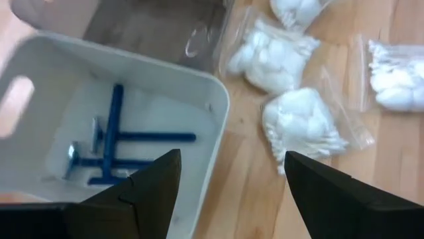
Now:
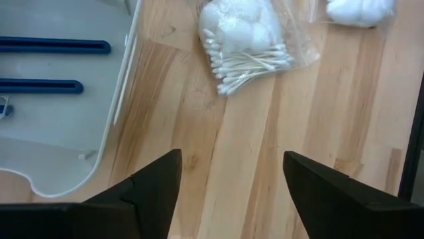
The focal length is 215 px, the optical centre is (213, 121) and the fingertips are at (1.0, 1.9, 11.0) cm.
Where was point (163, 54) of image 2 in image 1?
[233, 141]
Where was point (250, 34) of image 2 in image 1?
[305, 127]
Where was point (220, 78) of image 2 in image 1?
[279, 161]
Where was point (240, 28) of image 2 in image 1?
[297, 123]
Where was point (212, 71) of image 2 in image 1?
[273, 154]
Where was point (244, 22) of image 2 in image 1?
[299, 118]
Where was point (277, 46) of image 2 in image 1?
[330, 133]
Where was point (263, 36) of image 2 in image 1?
[316, 127]
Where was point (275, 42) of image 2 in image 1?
[328, 130]
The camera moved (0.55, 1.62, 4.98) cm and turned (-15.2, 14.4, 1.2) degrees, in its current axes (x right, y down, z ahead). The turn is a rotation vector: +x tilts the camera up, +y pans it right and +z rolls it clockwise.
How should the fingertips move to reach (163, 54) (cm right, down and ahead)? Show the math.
Match in image 1: (233, 141)
Lens distortion: small
Corrected for the turn = (233, 141) rotated by (15.2, -14.4, -1.2) degrees = (178, 83)
Disparity in y = 83 - 54 = 29 px
Pixels from centre = 83 - 121 = -38 px
Depth = (focal length * move down - pixels from centre * move ahead) / disparity = (215 * 1.62 - (-38) * 4.98) / 29 = (348.3 - (-189.24)) / 29 = 537.54 / 29 = 18.5 cm
Right of the camera = (x - centre x) * depth / focal length = (163 - 213) * 18.5 / 215 = -4.3 cm
Down from the camera = (y - centre y) * depth / focal length = (54 - 121) * 18.5 / 215 = -5.8 cm
From the fingertips = (right, down, depth) - fingertips = (-4.3, -5.8, 18.5) - (1.0, 1.9, 11.0) = (-5.3, -7.7, 7.5) cm
Is that point where the fingertips would close? no
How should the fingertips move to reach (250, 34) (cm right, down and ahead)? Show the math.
Match in image 1: (305, 127)
Lens distortion: small
Corrected for the turn = (305, 127) rotated by (15.2, -14.4, -1.2) degrees = (247, 69)
Disparity in y = 69 - 34 = 35 px
Pixels from centre = 69 - 121 = -52 px
Depth = (focal length * move down - pixels from centre * move ahead) / disparity = (215 * 1.62 - (-52) * 4.98) / 35 = (348.3 - (-258.96)) / 35 = 607.26 / 35 = 17.4 cm
Right of the camera = (x - centre x) * depth / focal length = (250 - 213) * 17.4 / 215 = 3.0 cm
Down from the camera = (y - centre y) * depth / focal length = (34 - 121) * 17.4 / 215 = -7.0 cm
From the fingertips = (right, down, depth) - fingertips = (3.0, -7.0, 17.4) - (1.0, 1.9, 11.0) = (2.0, -8.9, 6.4) cm
Is that point where the fingertips would close? no
